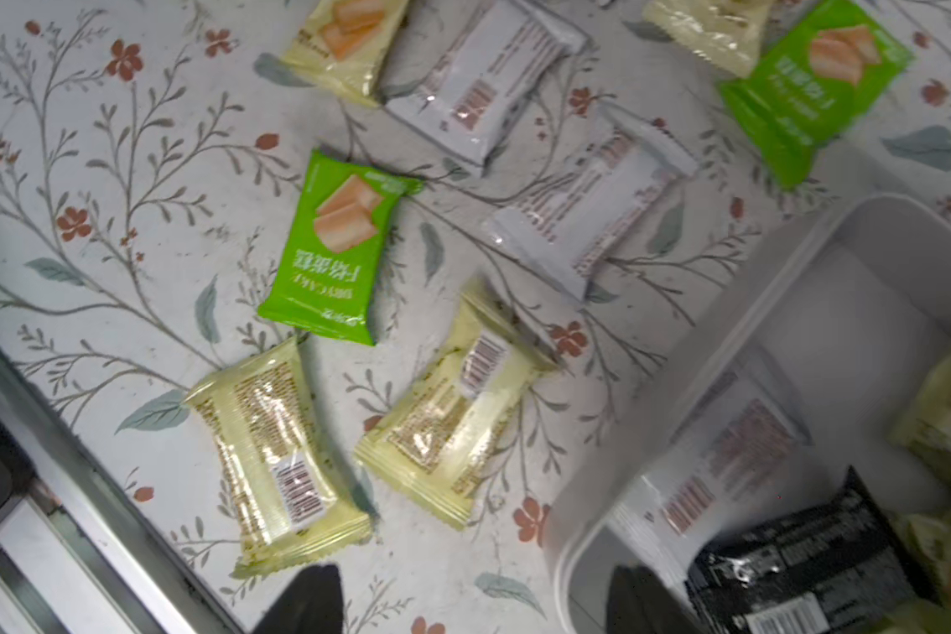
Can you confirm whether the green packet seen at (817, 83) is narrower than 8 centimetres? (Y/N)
Y
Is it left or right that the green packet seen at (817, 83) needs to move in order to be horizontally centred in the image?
left
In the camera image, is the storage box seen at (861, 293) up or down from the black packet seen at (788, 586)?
up
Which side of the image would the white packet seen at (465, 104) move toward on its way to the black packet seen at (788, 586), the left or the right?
right
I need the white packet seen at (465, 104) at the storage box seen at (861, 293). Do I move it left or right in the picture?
right
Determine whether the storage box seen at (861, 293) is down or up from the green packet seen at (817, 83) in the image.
down
